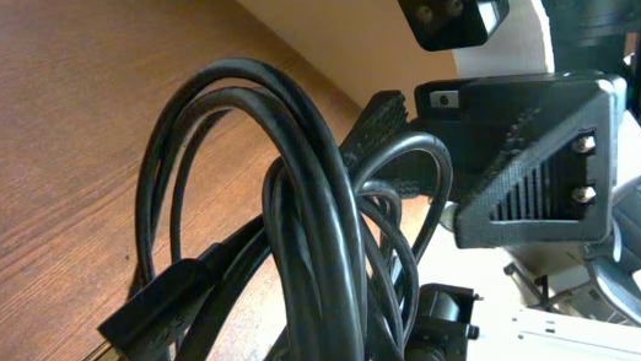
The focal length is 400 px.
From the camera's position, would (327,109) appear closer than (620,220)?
Yes

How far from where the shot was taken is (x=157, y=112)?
0.55 m

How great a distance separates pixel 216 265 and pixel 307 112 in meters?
0.05

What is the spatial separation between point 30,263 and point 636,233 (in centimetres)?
279.6

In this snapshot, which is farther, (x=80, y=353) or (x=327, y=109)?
(x=327, y=109)

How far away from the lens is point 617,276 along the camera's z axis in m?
2.27

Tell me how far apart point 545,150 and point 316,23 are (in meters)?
0.77

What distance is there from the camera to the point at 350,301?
0.231 ft

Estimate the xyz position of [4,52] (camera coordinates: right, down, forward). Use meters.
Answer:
(-0.357, -0.145, 0.473)

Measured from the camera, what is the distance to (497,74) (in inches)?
7.93

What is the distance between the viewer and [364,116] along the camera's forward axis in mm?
219

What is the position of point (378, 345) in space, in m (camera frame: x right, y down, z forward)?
(0.011, 0.031, 0.074)

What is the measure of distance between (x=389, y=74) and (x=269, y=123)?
78.7cm

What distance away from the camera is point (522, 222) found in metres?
0.14

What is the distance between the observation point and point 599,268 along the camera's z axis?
2.19 meters

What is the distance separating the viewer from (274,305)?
18.27 inches

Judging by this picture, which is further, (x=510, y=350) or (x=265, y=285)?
(x=265, y=285)
